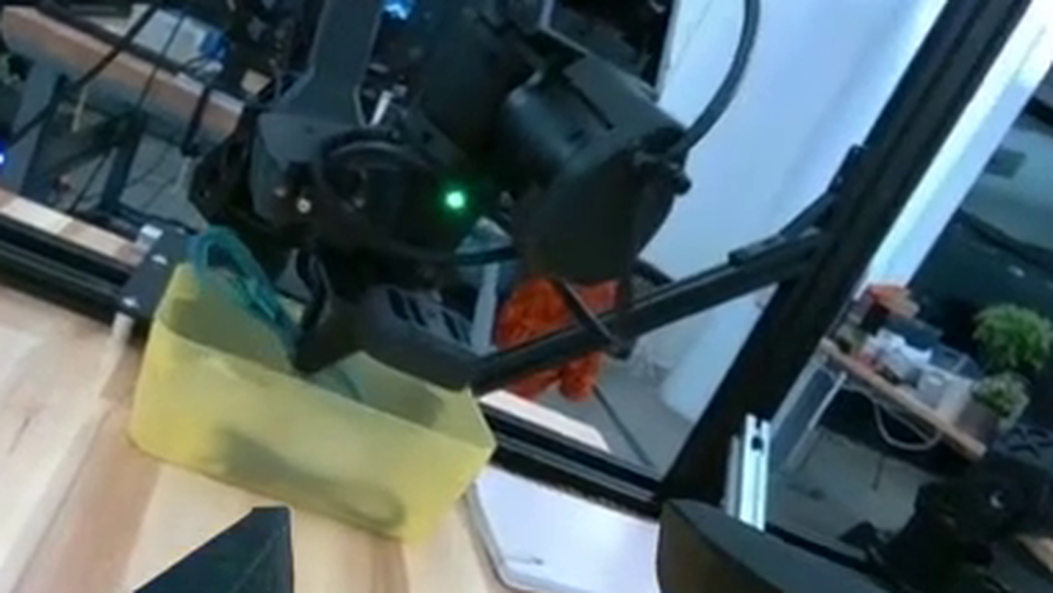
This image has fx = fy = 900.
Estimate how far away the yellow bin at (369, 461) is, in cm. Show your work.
True size ~ 17.3 cm
Edge pixels: (146, 350), (462, 492)
Apparent size = sqrt((462 - 146)**2 + (492 - 350)**2) = 346 px
Depth = focal length * true size / apparent size = 900 * 17.3 / 346 = 45.0 cm
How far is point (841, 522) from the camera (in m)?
3.463
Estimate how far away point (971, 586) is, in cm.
69.9
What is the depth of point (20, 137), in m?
1.742
